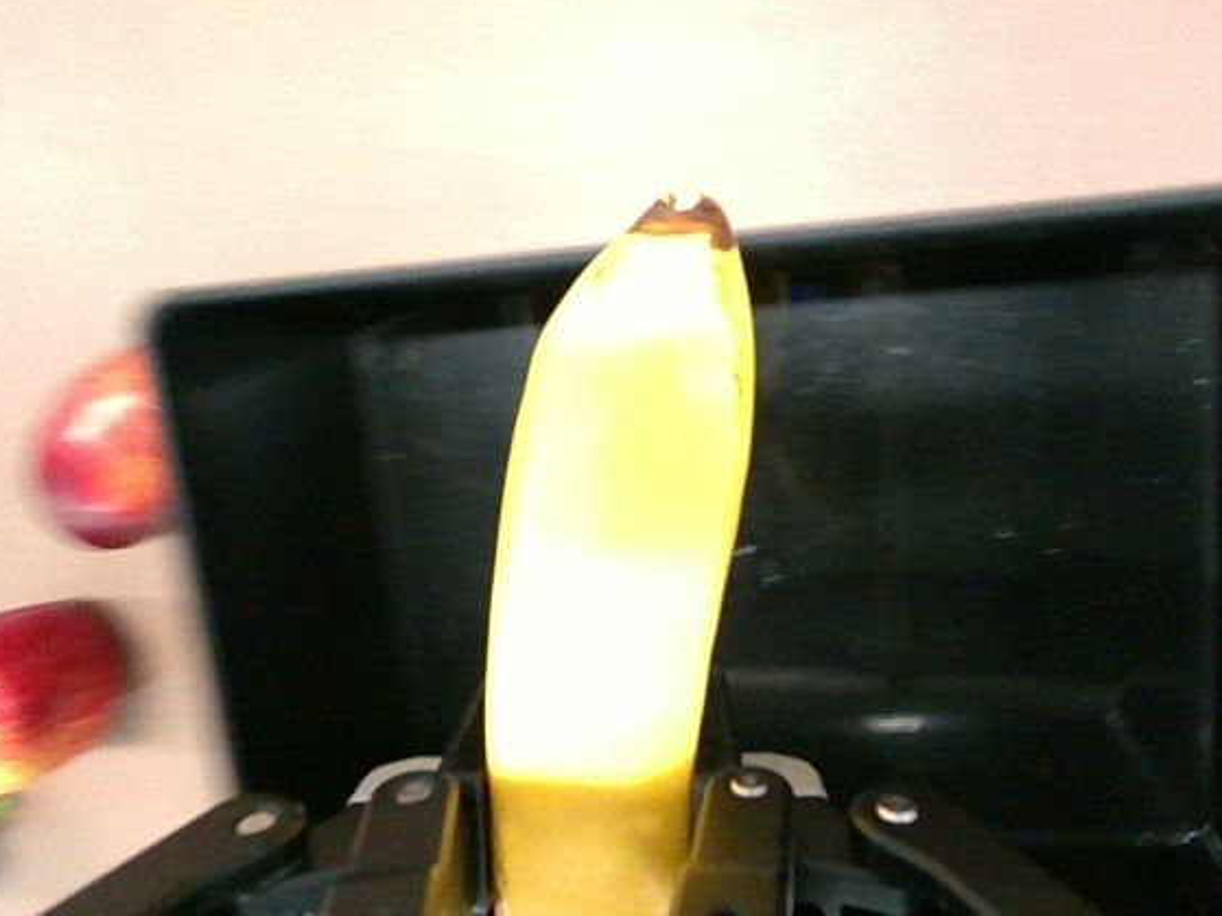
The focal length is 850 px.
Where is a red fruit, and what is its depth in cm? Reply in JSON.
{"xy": [36, 670], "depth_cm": 31.7}
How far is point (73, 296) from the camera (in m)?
0.34
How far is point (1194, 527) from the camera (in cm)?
28.3
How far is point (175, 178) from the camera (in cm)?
31.9
